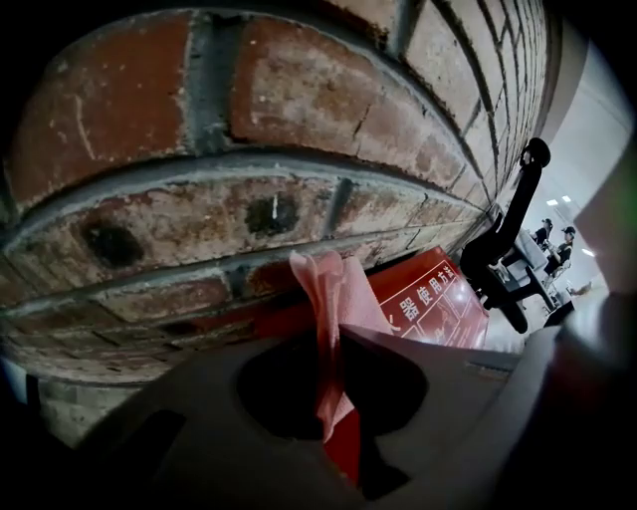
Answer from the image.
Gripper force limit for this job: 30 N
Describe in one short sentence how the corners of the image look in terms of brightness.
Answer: The corners are mostly dark, especially at the top left and along the bottom.
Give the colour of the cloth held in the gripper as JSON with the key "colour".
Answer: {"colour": "pink"}
Work out how far the surface at (399, 206) is from the camera's viewpoint.
Answer: The z-distance from the camera to the surface at (399, 206) is 12.8 centimeters.
How far away from the viewer does the surface at (273, 264) sit?
Answer: The range from the camera to the surface at (273, 264) is 10.7 centimeters.
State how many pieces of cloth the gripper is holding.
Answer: One piece
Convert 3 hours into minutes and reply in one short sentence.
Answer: Three hours is 180 minutes.
Who's closer to the camera, the spot seen at (438, 305) or the surface at (198, 334)?
Answer: In the comparison between the spot seen at (438, 305) and the surface at (198, 334), the closer to the camera is the surface at (198, 334).
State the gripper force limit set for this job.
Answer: 30 N
